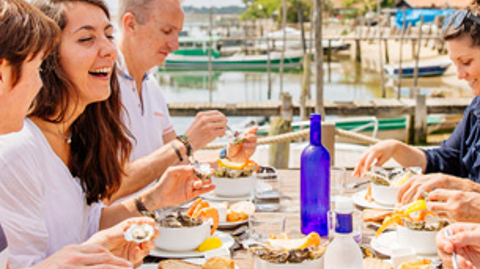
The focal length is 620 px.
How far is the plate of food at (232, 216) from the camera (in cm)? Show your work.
Edge pixels: (211, 206), (254, 204)
Real span: about 17.8 cm
Apparent span = sqrt((254 - 211)^2 + (206 - 204)^2) = 43 px
Distance from the camera = focal length * real span / apparent span = 620 * 17.8 / 43 = 256.7 cm
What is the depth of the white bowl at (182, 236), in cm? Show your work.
Edge pixels: (154, 241), (210, 234)
Real span: about 19.5 cm
Apparent span = sqrt((210 - 154)^2 + (241 - 234)^2) = 56 px
Distance from the camera = focal length * real span / apparent span = 620 * 19.5 / 56 = 215.9 cm
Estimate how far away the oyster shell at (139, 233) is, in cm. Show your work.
Edge pixels: (123, 233), (155, 232)
Real span: about 9.0 cm
Apparent span = sqrt((155 - 123)^2 + (233 - 232)^2) = 32 px
Distance from the camera = focal length * real span / apparent span = 620 * 9.0 / 32 = 174.4 cm
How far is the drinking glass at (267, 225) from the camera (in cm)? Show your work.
Edge pixels: (248, 227), (285, 227)
Real span: about 12.0 cm
Apparent span = 285 - 248 = 37 px
Distance from the camera = focal length * real span / apparent span = 620 * 12.0 / 37 = 201.1 cm
